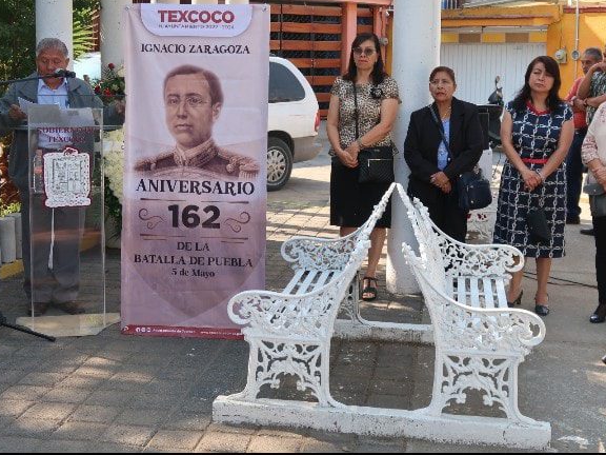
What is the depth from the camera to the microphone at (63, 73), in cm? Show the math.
Opposite edges: (49, 73), (75, 74)
Actual size across the line of sight ≈ 17.4 cm
Size in the image = sqrt((75 - 49)^2 + (74 - 73)^2) = 26 px
Focal length ≈ 920 px
Distance = focal length * actual size / size in the image = 920 * 17.4 / 26 = 615.7 cm
